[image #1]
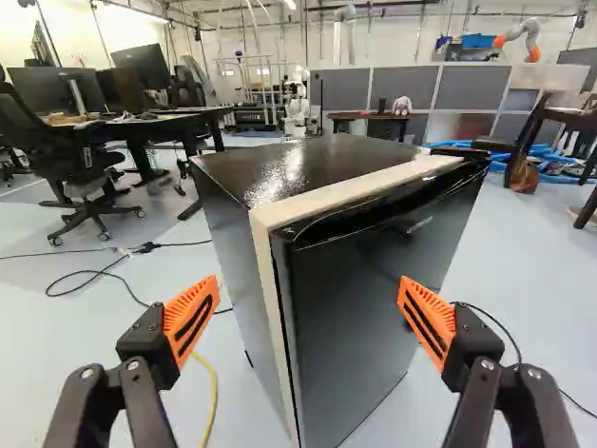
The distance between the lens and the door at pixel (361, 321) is 14.9 inches.
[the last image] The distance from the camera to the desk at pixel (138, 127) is 63.3 inches.
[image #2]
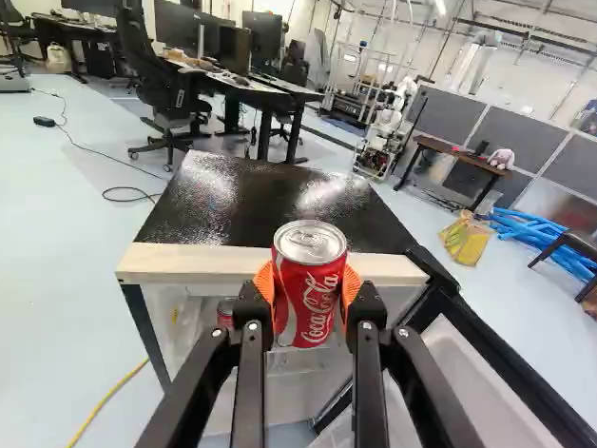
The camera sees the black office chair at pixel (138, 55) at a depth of 66.9 inches.
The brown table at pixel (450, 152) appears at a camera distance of 98.5 inches.
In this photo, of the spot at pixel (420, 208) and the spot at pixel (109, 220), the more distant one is the spot at pixel (420, 208).
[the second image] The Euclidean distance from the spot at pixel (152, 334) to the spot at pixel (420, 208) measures 115.5 inches.
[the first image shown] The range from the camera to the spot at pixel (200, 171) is 17.7 inches.
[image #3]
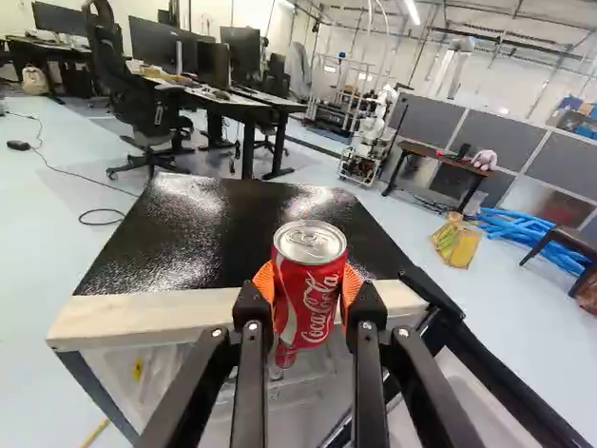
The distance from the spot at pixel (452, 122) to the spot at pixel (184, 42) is 122.0 inches.
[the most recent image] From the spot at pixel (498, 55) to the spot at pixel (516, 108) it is 54.5 inches.
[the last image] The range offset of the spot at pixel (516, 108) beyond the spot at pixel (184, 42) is 122.3 inches.
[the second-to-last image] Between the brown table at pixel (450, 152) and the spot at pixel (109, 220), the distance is 124.1 inches.
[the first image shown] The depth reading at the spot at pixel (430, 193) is 13.7 inches.
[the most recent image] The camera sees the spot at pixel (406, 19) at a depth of 225.9 inches.
